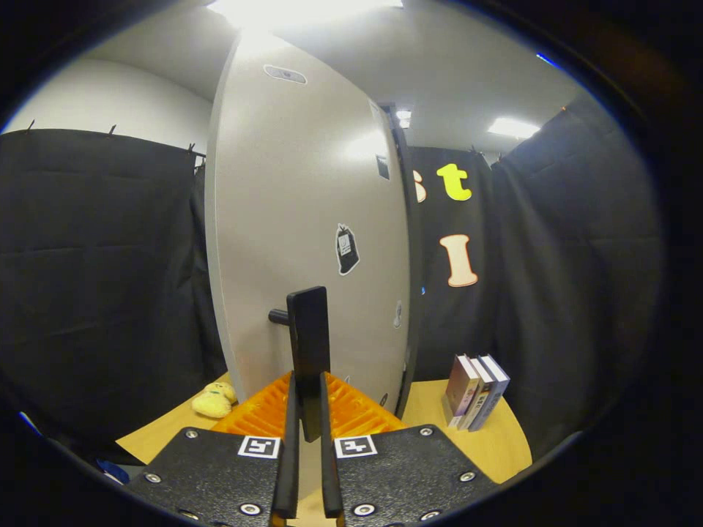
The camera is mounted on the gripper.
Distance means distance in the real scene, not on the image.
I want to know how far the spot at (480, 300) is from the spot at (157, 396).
~1.821 metres
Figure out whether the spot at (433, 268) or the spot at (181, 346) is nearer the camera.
the spot at (181, 346)
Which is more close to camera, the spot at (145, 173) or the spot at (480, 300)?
the spot at (145, 173)
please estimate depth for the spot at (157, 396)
~0.700 metres
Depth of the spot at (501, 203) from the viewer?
~1.195 metres
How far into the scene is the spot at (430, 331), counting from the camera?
~1.222 metres
